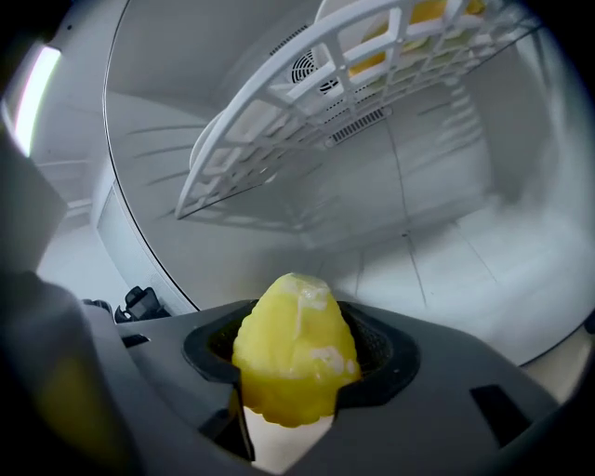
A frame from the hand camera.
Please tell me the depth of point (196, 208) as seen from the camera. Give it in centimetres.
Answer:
approx. 13.2 cm
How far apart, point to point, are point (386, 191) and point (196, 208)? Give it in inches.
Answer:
approx. 9.2 in
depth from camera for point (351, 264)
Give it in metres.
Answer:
approx. 0.161 m
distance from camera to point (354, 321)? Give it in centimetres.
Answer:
approx. 6.7 cm
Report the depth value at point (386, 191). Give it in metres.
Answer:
approx. 0.168 m
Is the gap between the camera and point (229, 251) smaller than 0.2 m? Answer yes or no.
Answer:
yes
